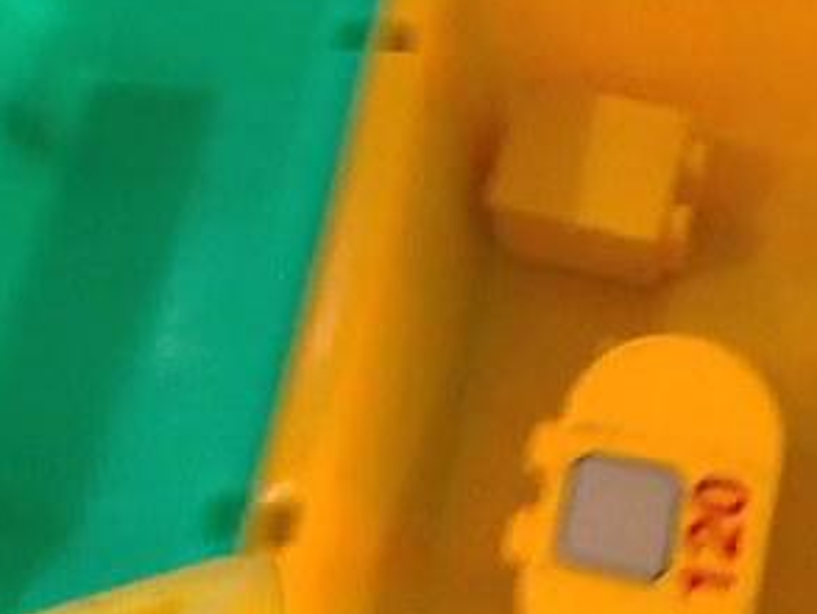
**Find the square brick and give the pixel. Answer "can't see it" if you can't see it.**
(600,191)

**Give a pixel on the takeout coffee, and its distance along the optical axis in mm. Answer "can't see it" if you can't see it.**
can't see it

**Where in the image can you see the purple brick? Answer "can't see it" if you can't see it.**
can't see it

